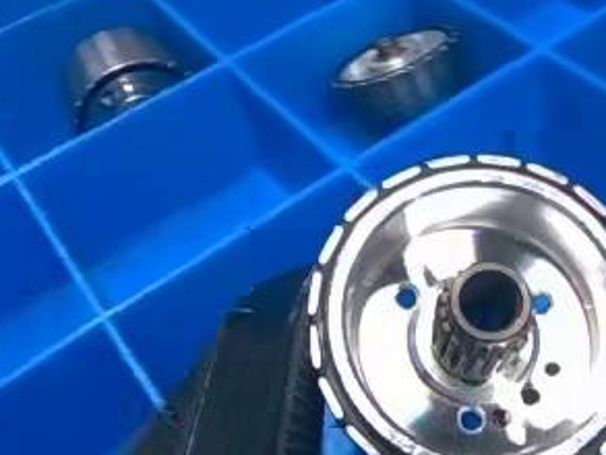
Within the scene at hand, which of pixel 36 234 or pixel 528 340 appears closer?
pixel 528 340

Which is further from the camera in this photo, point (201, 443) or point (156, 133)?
point (156, 133)

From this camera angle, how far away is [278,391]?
75 mm

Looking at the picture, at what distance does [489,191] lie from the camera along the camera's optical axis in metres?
0.091

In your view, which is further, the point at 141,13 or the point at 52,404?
the point at 141,13

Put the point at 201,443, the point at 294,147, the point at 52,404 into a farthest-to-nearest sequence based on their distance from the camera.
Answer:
the point at 294,147 → the point at 52,404 → the point at 201,443

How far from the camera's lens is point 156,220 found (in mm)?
204

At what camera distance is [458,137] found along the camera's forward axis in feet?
0.570

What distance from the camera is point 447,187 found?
92 millimetres

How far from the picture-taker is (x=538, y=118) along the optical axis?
0.184 meters

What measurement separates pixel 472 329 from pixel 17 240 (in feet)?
0.427

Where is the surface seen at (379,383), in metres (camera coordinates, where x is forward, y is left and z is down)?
(0.086, -0.008, 0.016)

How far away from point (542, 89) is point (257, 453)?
0.445 ft

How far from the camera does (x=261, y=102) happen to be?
18.9 cm

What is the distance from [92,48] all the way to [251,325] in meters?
0.144

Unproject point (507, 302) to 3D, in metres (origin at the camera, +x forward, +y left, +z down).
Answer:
(0.085, -0.022, 0.008)

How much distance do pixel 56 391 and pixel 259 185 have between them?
0.078m

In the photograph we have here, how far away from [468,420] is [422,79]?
12.9 centimetres

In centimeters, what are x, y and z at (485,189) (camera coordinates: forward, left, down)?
(9.1, -2.1, -0.4)

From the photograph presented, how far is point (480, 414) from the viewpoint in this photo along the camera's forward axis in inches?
3.28

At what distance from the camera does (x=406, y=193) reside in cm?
9.2

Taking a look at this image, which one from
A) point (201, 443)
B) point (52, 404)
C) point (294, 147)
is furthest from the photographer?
point (294, 147)
